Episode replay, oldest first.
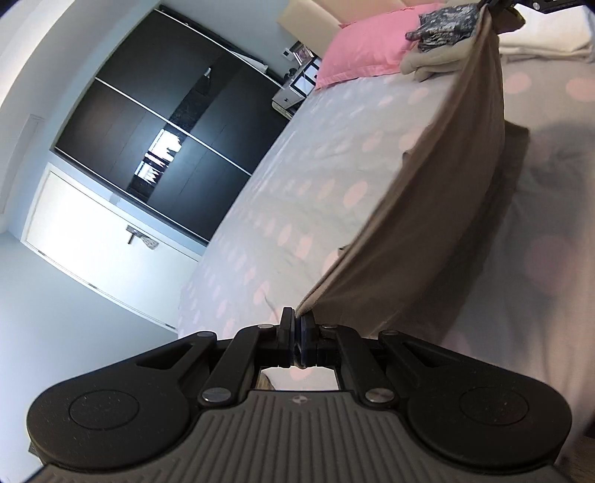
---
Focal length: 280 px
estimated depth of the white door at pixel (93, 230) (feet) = 7
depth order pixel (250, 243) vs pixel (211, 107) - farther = pixel (211, 107)
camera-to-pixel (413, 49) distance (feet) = 2
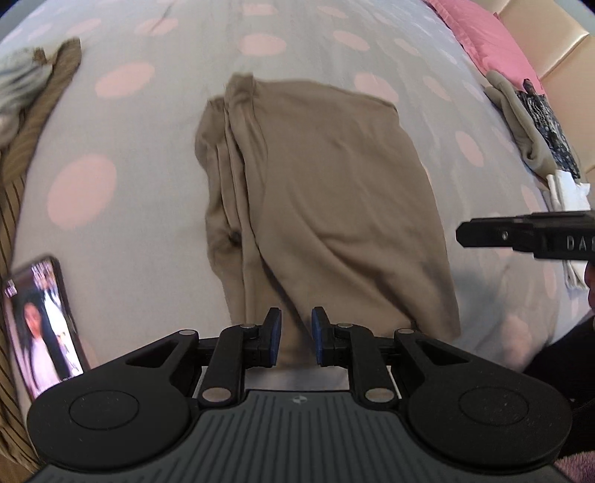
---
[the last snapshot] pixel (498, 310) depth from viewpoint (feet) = 1
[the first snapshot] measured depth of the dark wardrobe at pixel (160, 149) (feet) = 7
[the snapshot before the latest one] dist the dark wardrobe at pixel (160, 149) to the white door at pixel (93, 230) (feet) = 3
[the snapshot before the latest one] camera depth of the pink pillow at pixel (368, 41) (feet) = 3
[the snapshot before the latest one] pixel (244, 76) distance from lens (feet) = 7
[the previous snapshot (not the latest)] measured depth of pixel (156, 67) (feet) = 6
